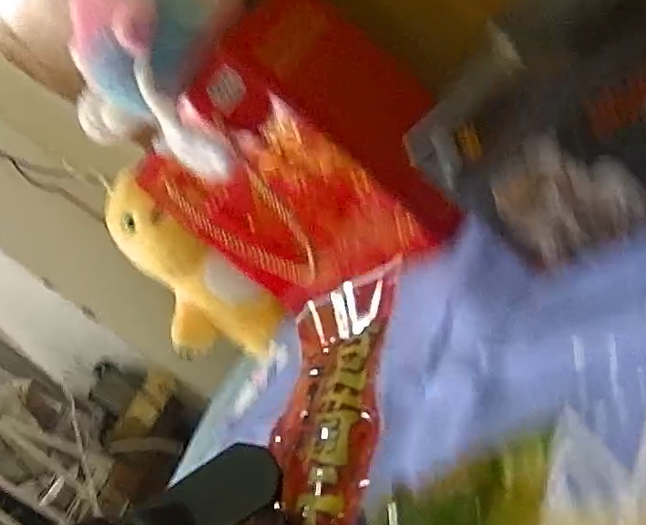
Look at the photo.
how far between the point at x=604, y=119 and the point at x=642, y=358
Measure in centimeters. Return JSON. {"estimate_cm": 8.1}
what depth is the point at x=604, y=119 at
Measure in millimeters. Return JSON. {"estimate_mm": 214}
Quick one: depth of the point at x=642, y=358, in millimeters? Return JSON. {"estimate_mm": 190}
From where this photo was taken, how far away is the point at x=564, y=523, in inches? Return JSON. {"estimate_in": 6.8}
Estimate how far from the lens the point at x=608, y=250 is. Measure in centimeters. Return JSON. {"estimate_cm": 25.1}
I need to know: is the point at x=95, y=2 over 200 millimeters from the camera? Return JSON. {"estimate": true}
